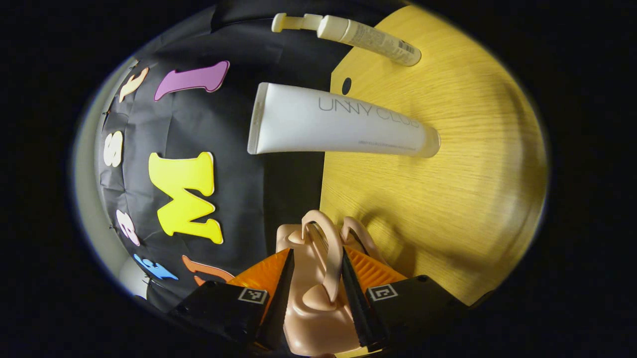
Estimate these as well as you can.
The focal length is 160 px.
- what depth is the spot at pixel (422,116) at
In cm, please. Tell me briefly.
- 14.7 cm or so.
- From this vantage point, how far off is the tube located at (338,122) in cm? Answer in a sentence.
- I'd say 9.5 cm.
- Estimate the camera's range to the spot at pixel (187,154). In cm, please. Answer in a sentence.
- It's roughly 35.6 cm from the lens.
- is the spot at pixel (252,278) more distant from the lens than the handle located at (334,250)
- no
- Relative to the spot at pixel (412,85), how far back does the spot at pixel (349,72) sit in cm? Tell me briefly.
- Around 16.1 cm, I think.
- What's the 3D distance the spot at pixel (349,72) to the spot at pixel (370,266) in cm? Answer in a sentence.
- They're about 44.7 cm apart.
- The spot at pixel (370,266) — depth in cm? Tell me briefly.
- 9.7 cm.
